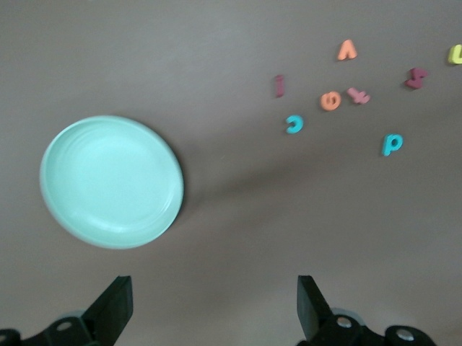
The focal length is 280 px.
is the gripper right of the green plate at column 112, row 181
Yes or no?

Yes.

What forward distance along the gripper's pointing direction separates the fingertips from the green plate at column 112, row 181? (Unit: cm) Tell me briefly.

The green plate at column 112, row 181: 25.6 centimetres.

Estimate the vertical offset, in the gripper frame, from the end-effector axis to the green plate at column 112, row 181. (Unit: cm) Answer in a sentence.

Nudge it 3.2 centimetres up.

